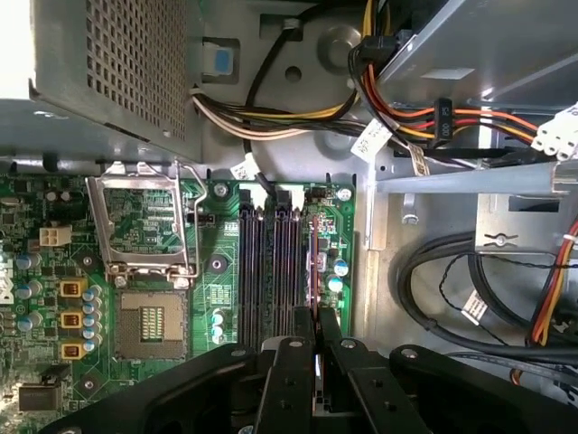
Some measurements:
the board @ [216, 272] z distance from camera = 0.210 m
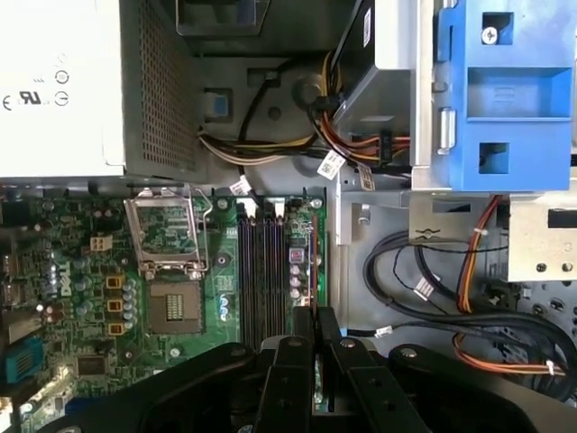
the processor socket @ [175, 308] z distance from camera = 0.276 m
